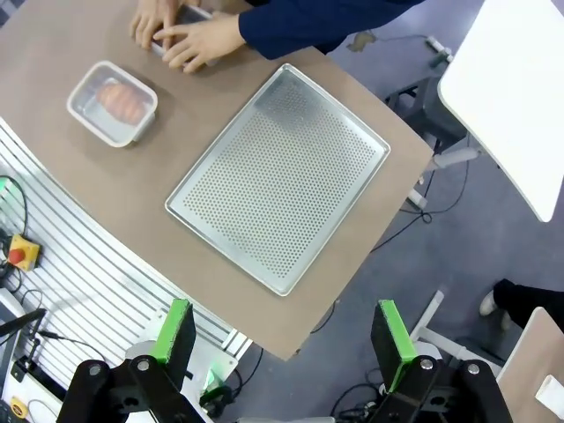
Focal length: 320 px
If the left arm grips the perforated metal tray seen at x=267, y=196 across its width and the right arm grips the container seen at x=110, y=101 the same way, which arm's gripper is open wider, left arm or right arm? left arm
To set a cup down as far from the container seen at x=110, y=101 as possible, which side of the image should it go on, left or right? right
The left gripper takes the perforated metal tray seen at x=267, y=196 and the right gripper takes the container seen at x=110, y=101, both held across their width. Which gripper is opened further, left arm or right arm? left arm
